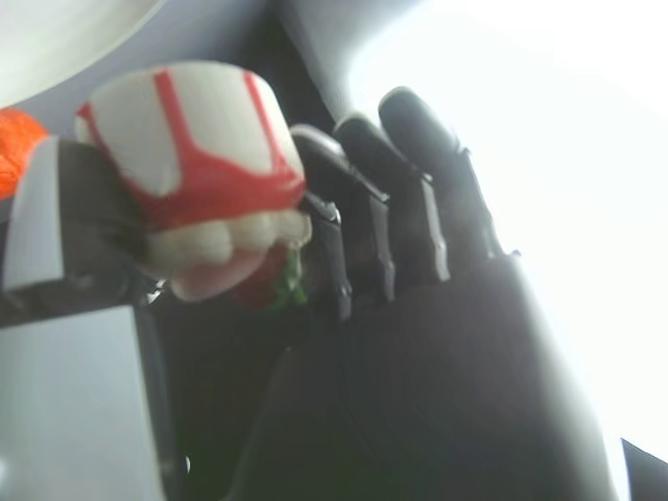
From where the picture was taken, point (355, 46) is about 439 millimeters away.
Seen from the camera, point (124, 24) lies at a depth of 246 millimeters.
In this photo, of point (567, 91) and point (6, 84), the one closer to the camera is point (6, 84).
